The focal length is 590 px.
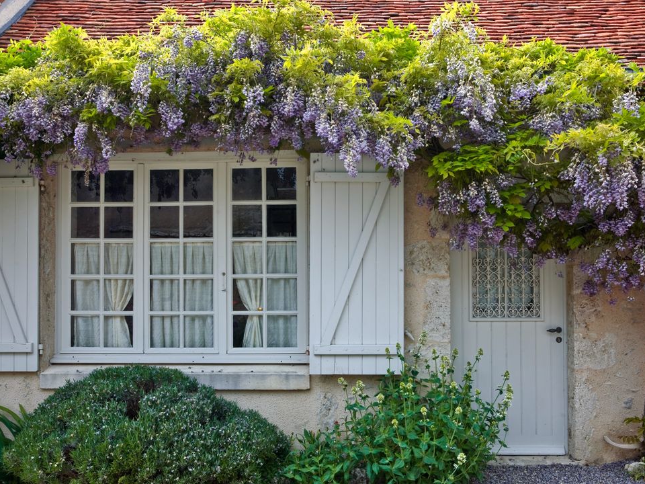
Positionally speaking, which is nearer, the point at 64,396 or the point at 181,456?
the point at 181,456

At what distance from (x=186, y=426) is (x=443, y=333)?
1.83m

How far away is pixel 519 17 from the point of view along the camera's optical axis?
531cm

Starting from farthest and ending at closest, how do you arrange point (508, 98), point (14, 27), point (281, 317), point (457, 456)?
point (14, 27) > point (281, 317) > point (508, 98) > point (457, 456)

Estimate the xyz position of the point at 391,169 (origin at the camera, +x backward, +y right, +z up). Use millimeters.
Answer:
(-3837, 452, 477)

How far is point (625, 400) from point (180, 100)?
369cm

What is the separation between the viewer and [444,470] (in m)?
3.33

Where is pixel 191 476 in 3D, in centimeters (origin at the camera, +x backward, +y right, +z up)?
(-318, -70, -125)

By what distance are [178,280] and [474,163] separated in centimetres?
235

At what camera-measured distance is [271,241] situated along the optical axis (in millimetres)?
4389

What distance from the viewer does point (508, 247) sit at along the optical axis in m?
3.80

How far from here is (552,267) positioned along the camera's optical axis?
14.1 feet

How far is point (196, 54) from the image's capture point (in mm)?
3684

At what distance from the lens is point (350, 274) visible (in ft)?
13.2

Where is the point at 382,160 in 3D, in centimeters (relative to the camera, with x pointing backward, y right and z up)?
(-343, 35, 47)

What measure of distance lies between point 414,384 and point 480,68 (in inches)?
83.0

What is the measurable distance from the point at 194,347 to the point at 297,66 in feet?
7.28

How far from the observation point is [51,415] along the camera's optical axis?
3.59m

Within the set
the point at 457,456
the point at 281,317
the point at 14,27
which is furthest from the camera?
the point at 14,27

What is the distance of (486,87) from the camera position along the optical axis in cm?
351

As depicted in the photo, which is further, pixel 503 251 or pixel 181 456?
pixel 503 251

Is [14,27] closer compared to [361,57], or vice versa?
[361,57]

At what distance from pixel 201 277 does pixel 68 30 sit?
185 cm
